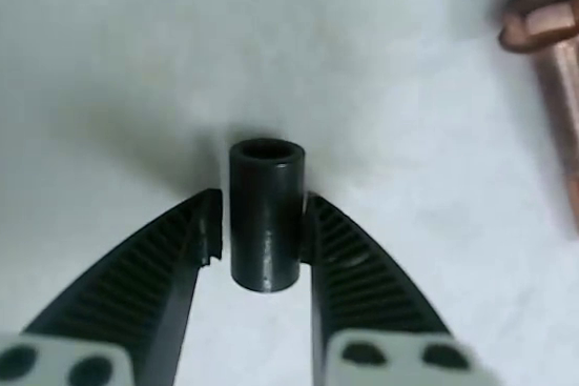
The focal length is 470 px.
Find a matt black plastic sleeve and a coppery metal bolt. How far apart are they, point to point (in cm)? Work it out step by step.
Matt black plastic sleeve: at (265, 215), depth ≈ 11.3 cm
Coppery metal bolt: at (539, 12), depth ≈ 9.8 cm
Difference in the image plane ≈ 7.1 cm
Depth difference = 11.3 - 9.8 = 1.5 cm
Straight-line distance = √(difference in the image plane² + depth difference²) = √(7.1² + 1.5²) = 7.3 cm
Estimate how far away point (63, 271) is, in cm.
12.9
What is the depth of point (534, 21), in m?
0.099
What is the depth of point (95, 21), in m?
0.108
